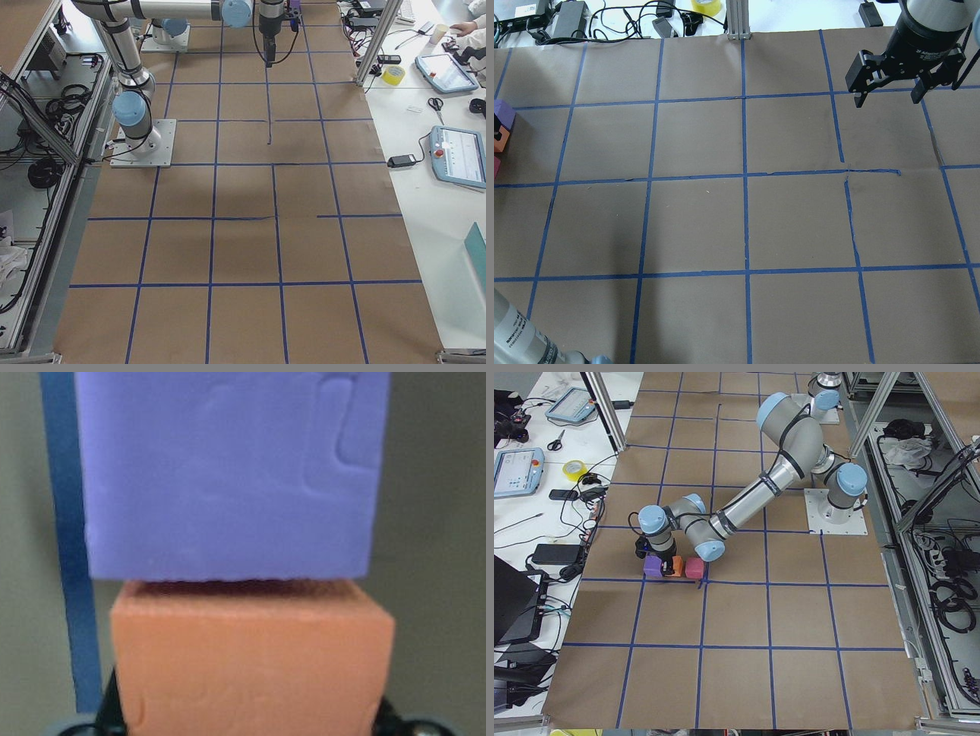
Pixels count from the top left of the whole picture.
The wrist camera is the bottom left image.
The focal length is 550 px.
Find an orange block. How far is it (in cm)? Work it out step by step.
Pixel: (246, 681)
Edge pixels: (123, 707), (377, 707)
Apparent size = 377 − 123 = 254 px
Real size ≈ 5.2 cm
Distance = focal length × real size ÷ apparent size = 550 × 5.2 ÷ 254 = 11.3 cm
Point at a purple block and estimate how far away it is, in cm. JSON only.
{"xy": [229, 421], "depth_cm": 10.2}
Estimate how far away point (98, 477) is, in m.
0.104
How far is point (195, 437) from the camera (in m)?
0.102
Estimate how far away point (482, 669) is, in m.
0.182
